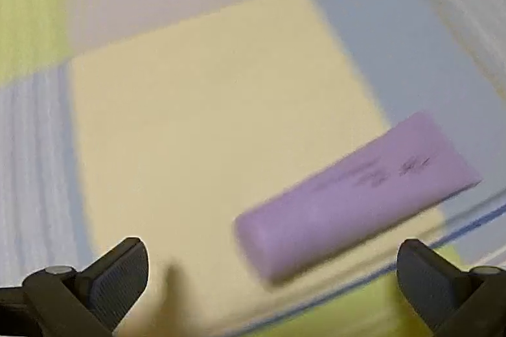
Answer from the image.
### how wide the purple tube at (x=411, y=168) is?
3.2 centimeters

